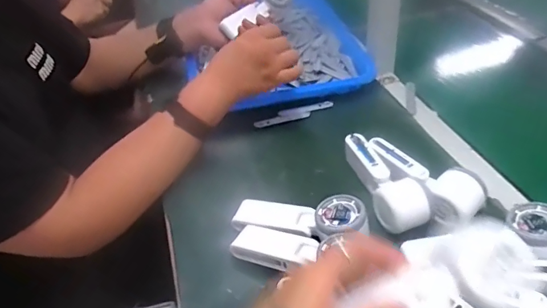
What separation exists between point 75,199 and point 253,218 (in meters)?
0.218

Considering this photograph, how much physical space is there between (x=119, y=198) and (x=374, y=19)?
0.493 metres

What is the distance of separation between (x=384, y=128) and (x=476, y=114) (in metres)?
0.908

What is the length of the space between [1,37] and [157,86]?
261 mm

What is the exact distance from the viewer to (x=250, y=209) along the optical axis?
564mm

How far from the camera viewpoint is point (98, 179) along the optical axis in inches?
22.40

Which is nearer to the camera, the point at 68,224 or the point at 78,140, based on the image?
the point at 68,224

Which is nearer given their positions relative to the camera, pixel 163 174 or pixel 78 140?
pixel 163 174

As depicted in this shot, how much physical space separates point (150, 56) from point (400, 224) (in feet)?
1.738

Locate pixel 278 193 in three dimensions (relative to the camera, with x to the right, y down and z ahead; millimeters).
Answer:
(6, 53, 595)

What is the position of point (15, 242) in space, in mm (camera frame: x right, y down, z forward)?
(-300, 102, 518)

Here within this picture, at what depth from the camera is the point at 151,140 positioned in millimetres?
603

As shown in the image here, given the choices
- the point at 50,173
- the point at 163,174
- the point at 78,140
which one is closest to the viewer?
the point at 163,174

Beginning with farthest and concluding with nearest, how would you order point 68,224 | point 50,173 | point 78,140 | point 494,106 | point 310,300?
point 494,106 > point 78,140 > point 50,173 > point 68,224 > point 310,300

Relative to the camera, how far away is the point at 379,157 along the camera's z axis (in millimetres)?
585

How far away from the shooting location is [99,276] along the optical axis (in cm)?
83.1

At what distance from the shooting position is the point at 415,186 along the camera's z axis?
0.520 m

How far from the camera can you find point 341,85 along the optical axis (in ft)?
2.501

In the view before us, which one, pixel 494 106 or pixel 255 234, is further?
pixel 494 106

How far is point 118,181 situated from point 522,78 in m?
1.282

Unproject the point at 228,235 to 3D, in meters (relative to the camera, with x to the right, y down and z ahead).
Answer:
(-0.055, 0.100, 0.544)

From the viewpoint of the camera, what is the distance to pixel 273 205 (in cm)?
56.1

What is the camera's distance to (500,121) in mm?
1405
